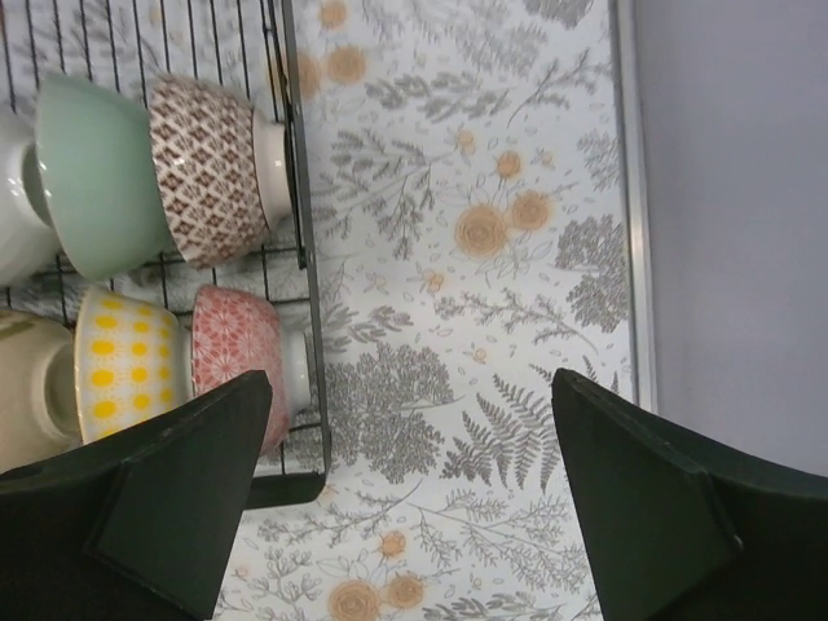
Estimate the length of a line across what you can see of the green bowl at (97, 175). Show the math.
Actual size ≈ 10.6 cm
Edges: (82, 79), (117, 273)
Size in the image = sqrt((117 - 82)^2 + (273 - 79)^2) = 197 px
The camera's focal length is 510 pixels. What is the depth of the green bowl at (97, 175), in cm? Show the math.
Depth = focal length * actual size / size in the image = 510 * 10.6 / 197 = 27.4 cm
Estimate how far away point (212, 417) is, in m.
0.108
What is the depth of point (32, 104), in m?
0.367
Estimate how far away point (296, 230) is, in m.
0.317
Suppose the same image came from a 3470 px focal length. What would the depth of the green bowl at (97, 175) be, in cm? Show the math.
Depth = focal length * actual size / size in the image = 3470 * 10.6 / 197 = 186.7 cm
